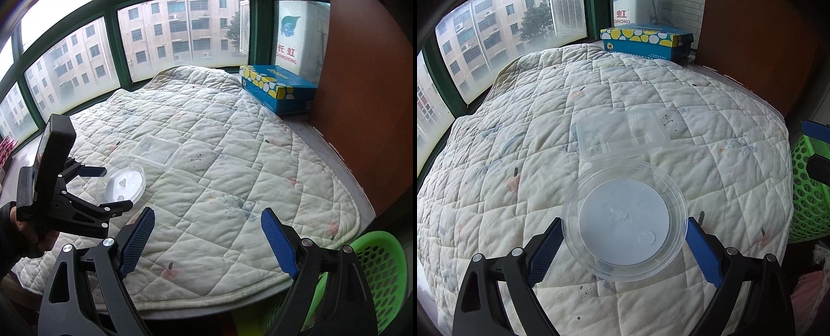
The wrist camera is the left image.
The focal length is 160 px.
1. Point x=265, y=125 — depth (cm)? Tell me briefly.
Roughly 33.2 cm.
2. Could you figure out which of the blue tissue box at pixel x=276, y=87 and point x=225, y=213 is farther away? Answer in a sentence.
The farther one is the blue tissue box at pixel x=276, y=87.
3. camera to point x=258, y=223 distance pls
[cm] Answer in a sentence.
I'd estimate 19.7 cm.
